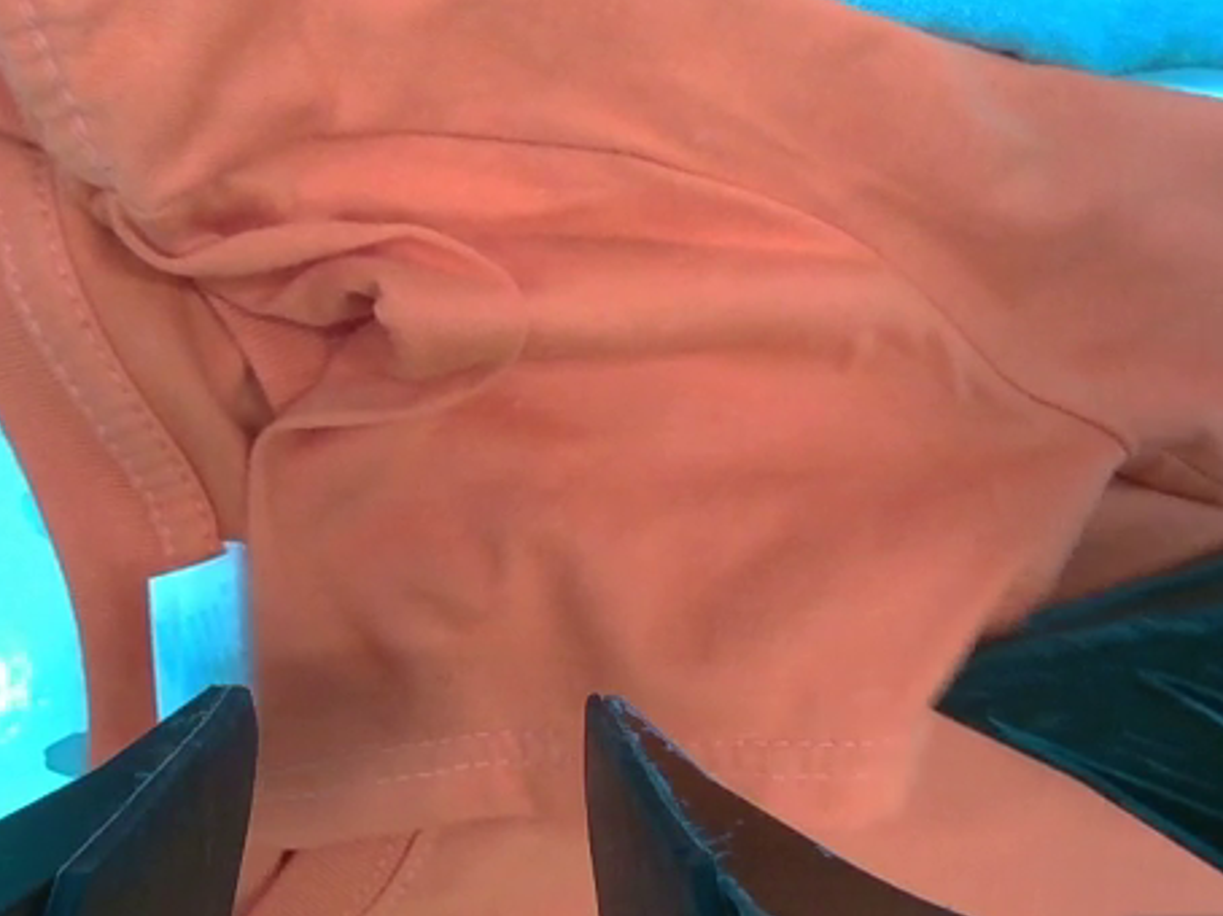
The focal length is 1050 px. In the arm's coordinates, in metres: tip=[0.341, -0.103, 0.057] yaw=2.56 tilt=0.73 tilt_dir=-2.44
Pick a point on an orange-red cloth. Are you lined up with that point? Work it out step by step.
Orange-red cloth: at (674, 373)
Going straight down, the gripper lands at: (373, 653)
Offset right in the picture ≈ 0.055 m
Offset up in the picture ≈ 0.049 m
Picture right, in the arm's axes = (cos(yaw), sin(yaw)) = (cos(2.56), sin(2.56)) = (-0.836, 0.549)
Picture up, in the arm's axes = (-sin(yaw), cos(yaw)) = (-0.549, -0.836)
Move = offset right × picture right + offset up × picture up = 0.055 × (-0.836, 0.549) + 0.049 × (-0.549, -0.836) = (-0.073, -0.011) m
Target = tip + move = (0.341, -0.103) + (-0.073, -0.011) = (0.268, -0.114) m
Length of the move = √((-0.073)² + (-0.011)²) = 0.074 m
Lined up (within 0.02 m)? 0.074 ≥ 0.02, so no
